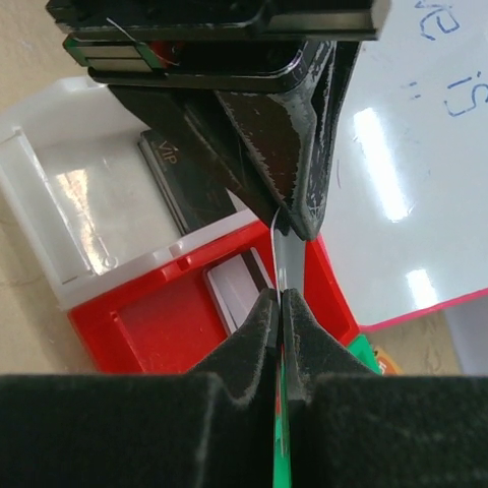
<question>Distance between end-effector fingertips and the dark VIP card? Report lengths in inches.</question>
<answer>Approx. 9.4 in.</answer>
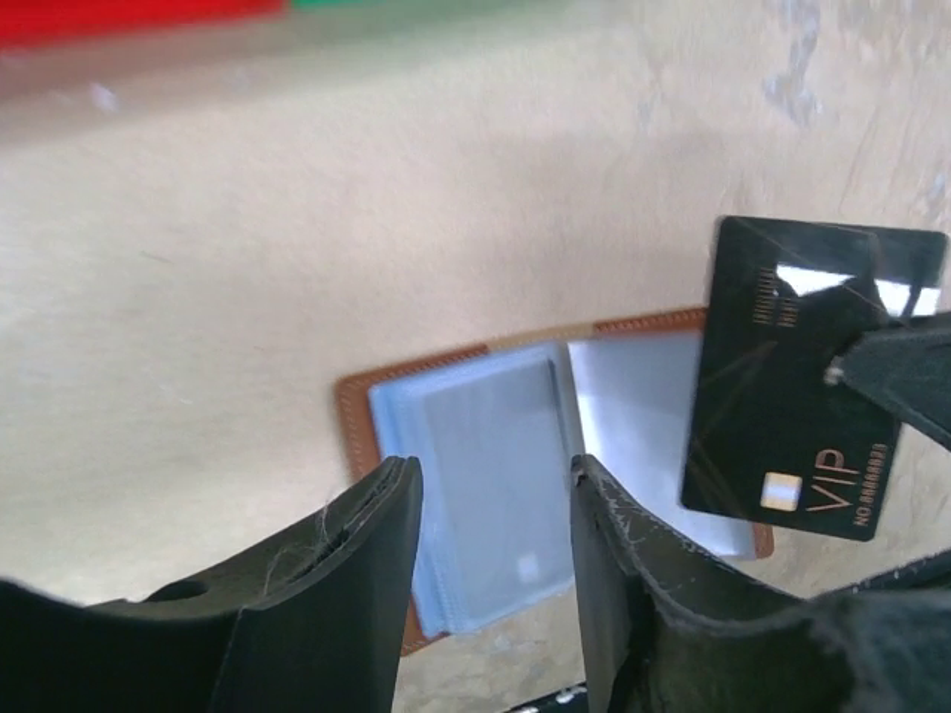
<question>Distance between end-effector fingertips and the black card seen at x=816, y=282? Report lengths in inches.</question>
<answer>Approx. 3.6 in.</answer>
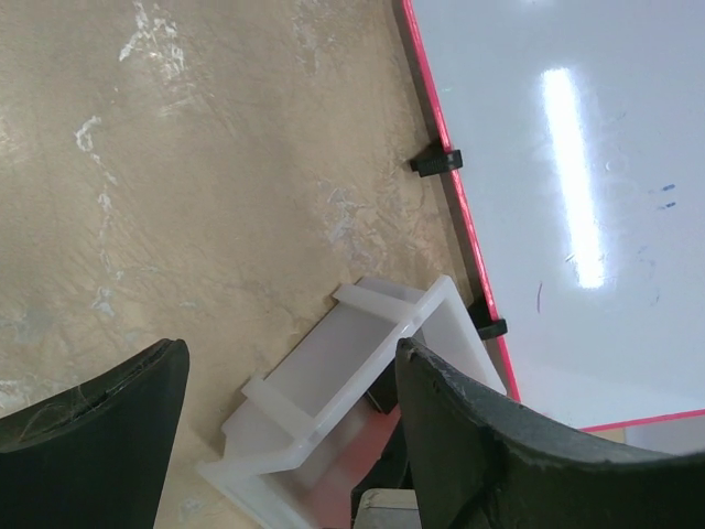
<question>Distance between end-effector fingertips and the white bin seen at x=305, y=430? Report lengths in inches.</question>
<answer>Approx. 4.6 in.</answer>
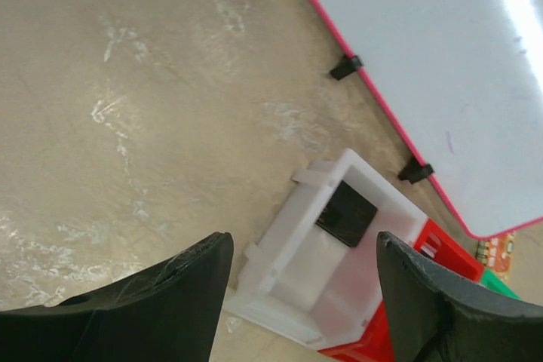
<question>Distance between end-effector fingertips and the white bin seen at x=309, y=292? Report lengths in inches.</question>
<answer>Approx. 9.5 in.</answer>
